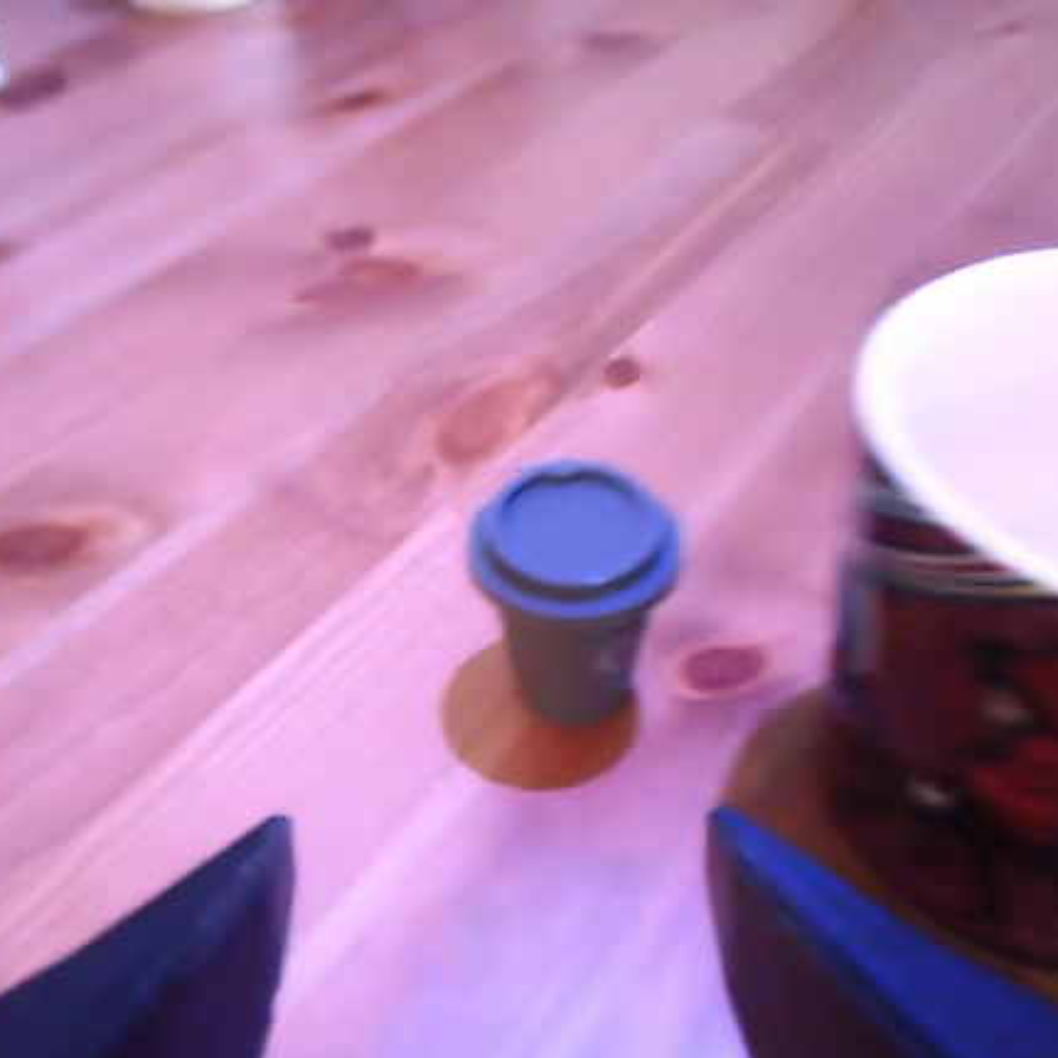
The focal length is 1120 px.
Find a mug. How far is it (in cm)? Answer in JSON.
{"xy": [1029, 761], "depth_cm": 14.5}
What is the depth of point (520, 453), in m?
0.268
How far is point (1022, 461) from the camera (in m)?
0.190
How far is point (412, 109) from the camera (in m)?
0.414
